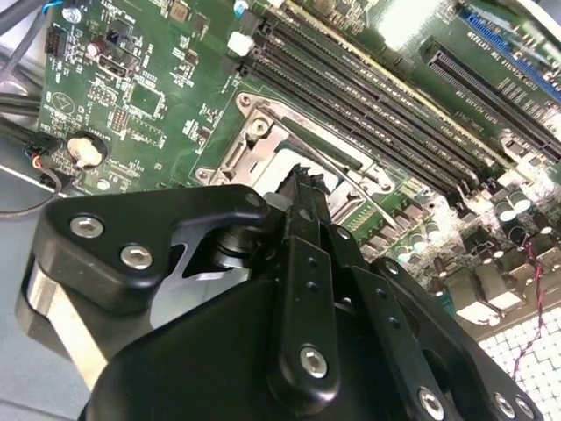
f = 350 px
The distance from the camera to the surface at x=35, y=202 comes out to 21.3 cm.
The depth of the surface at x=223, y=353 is 6.4 cm.
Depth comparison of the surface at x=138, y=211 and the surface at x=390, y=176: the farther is the surface at x=390, y=176.
